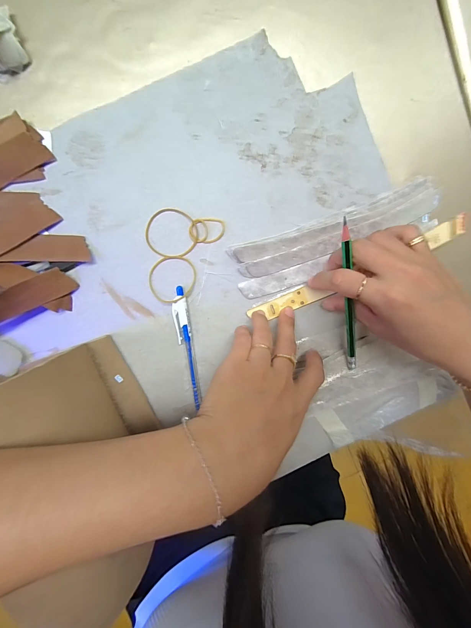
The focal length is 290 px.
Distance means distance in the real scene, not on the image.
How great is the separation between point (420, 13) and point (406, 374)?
1.104 feet

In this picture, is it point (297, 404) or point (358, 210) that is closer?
point (297, 404)

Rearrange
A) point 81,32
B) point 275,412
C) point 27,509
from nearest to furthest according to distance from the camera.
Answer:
1. point 27,509
2. point 275,412
3. point 81,32

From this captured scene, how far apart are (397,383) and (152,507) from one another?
10.50 inches

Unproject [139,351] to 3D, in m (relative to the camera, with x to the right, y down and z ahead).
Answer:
(-0.096, 0.038, 0.290)

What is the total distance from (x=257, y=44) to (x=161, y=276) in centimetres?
21.9

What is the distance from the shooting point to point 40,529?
132mm

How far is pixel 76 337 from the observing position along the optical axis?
28.5 centimetres

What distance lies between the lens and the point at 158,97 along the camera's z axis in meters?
0.254

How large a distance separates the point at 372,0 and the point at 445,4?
0.237 feet

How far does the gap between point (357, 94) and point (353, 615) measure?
401 millimetres

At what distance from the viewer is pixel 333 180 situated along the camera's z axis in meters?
0.276

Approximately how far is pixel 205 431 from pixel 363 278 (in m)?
0.162

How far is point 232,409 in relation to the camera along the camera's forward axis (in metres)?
0.189

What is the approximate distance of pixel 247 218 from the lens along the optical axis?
27.5 centimetres

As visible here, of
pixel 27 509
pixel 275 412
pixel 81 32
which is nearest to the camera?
pixel 27 509

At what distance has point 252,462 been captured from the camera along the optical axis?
0.176 m

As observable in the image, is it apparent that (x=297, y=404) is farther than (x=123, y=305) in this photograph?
No

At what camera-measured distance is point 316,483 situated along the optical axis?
0.378 m

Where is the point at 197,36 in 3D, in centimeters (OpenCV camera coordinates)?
(-3.3, -23.8, 24.8)

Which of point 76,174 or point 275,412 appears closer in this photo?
point 275,412

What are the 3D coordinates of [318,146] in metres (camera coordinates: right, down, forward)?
(0.077, -0.156, 0.270)

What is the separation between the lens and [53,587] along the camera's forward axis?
0.183 metres
